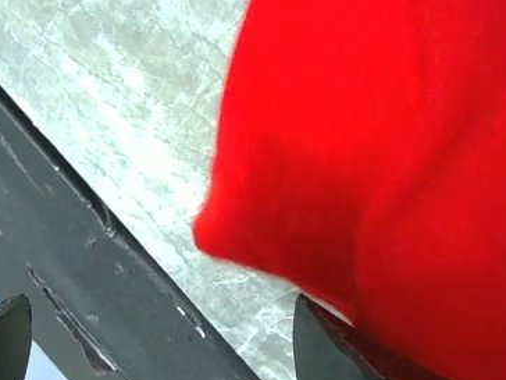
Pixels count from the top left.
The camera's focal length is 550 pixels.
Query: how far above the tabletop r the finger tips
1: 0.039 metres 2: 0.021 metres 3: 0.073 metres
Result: 1
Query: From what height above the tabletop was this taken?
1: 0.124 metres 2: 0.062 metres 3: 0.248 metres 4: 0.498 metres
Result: 1
